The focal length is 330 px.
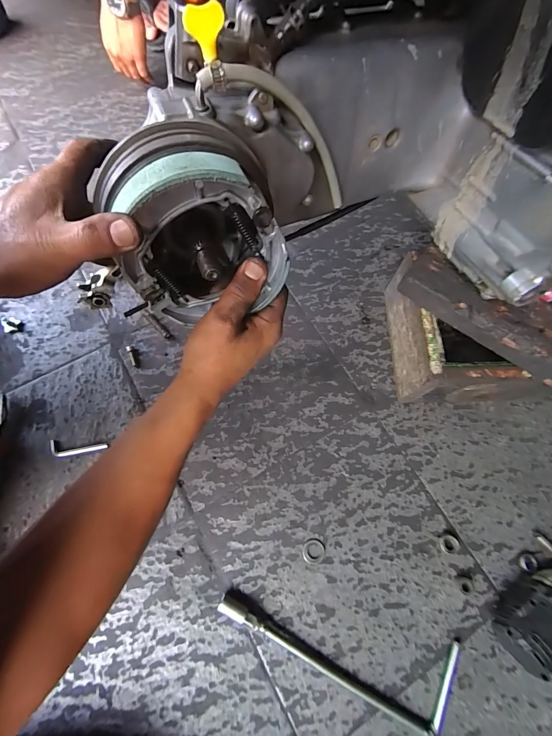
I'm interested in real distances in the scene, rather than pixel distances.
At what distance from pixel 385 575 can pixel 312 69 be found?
1.802 feet

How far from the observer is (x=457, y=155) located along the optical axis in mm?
338

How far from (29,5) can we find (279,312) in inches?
47.82

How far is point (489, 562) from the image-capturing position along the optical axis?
441mm

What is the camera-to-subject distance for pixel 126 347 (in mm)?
529

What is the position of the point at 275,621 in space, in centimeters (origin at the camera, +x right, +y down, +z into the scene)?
(0.0, 31.5, 41.1)

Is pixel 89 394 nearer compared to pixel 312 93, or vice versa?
pixel 312 93

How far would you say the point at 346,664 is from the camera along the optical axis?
0.400 m

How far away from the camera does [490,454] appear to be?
490 millimetres

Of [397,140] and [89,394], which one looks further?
[89,394]

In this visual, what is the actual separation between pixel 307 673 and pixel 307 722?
4.5cm

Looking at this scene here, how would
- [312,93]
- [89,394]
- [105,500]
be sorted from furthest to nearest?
[89,394]
[312,93]
[105,500]

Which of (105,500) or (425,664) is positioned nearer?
(105,500)

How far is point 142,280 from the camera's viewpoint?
0.255 meters

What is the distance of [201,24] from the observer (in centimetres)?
20.1

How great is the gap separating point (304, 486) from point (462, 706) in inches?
11.95

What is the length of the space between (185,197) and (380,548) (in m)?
0.467

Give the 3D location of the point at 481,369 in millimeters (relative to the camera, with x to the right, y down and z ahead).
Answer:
(258, 3, 416)

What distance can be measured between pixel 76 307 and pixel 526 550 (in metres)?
0.766

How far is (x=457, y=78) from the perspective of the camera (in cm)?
30.1

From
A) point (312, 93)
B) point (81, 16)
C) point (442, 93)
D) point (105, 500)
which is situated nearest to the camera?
point (105, 500)

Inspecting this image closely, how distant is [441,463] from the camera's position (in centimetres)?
48.5

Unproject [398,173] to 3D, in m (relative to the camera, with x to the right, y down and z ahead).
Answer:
(0.137, -0.217, 0.368)
